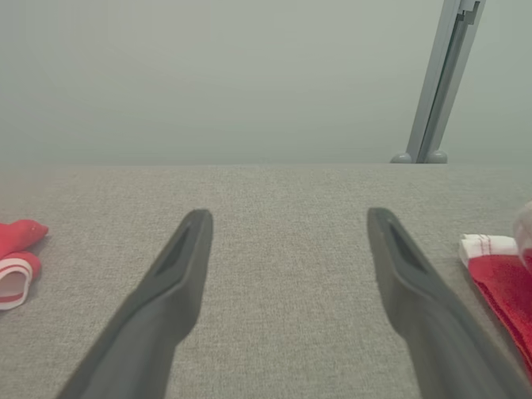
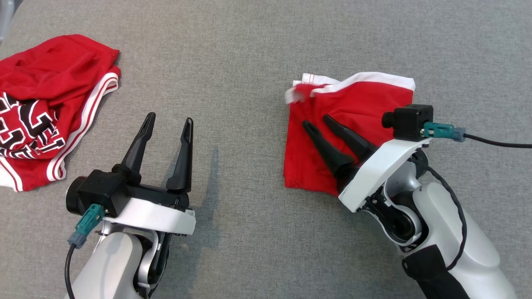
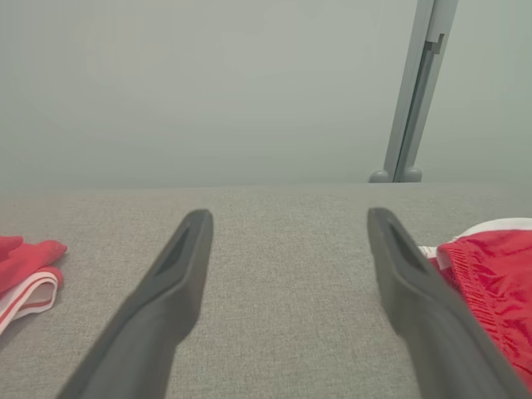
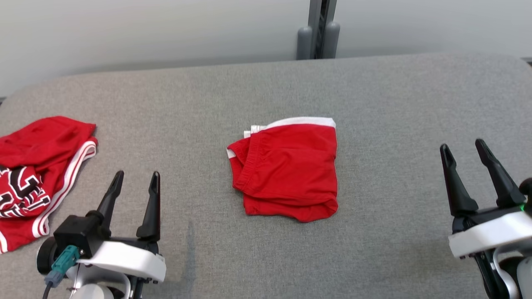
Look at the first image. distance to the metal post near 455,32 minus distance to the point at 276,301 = 0.379 metres
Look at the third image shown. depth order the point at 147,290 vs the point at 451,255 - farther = the point at 451,255
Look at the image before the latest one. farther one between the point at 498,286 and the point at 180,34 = the point at 180,34
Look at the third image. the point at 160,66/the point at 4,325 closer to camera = the point at 4,325
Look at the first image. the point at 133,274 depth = 0.244 metres
